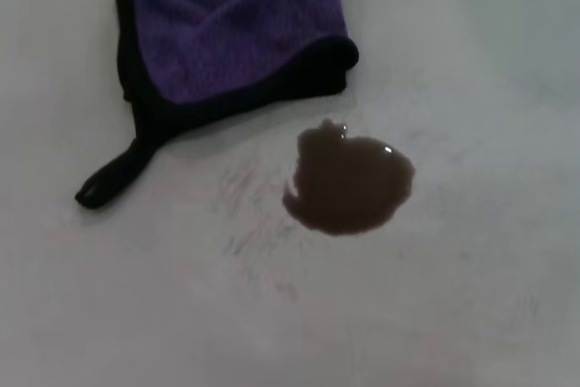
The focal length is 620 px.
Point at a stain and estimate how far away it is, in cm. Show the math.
Pixel: (353, 182)
Edge pixels: (334, 234), (363, 137)
Size in the image = √((363 - 334)² + (234 - 137)²) = 101 px
True size ≈ 5.3 cm
Distance from the camera = focal length · true size / size in the image = 620 · 5.3 / 101 = 32.5 cm
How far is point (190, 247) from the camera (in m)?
0.307
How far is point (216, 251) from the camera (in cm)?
30.5
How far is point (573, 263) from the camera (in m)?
0.281
